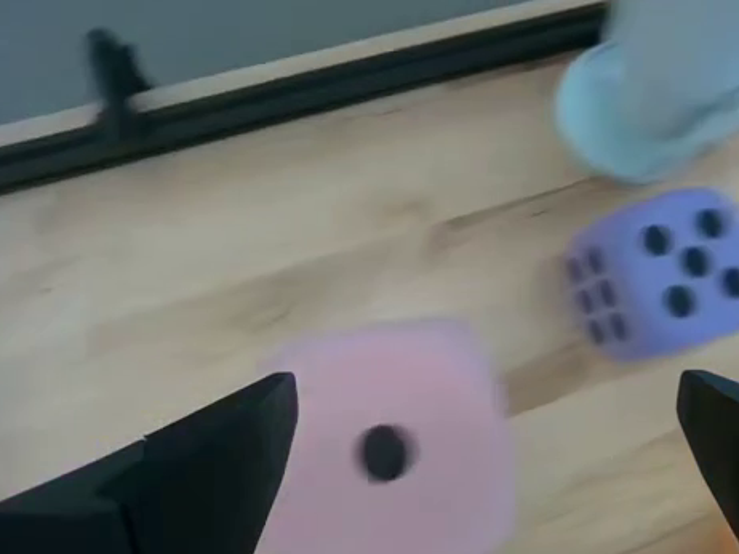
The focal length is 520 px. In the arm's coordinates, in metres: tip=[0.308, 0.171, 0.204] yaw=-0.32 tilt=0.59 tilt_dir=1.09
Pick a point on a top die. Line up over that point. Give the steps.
Top die: pixel (389, 457)
Spot straight below the gripper: (463, 394)
Gap right in the picture ≈ -0.022 m
Gap up in the picture ≈ -0.019 m
Picture right, in the arm's axes = (cos(yaw), sin(yaw)) = (cos(-0.32), sin(-0.32)) = (0.949, -0.315)
Picture up, in the arm's axes = (-sin(yaw), cos(yaw)) = (0.315, 0.949)
Move = gap right · picture right + gap up · picture up = -0.022 · (0.949, -0.315) + (-0.019) · (0.315, 0.949) = (-0.027, -0.011) m
Goal = tip + move = (0.308, 0.171) + (-0.027, -0.011) = (0.281, 0.160) m
Length of the move = √((-0.027)² + (-0.011)²) = 0.029 m
Lined up to begin with (within 0.02 m)? 0.029 ≥ 0.02, so no
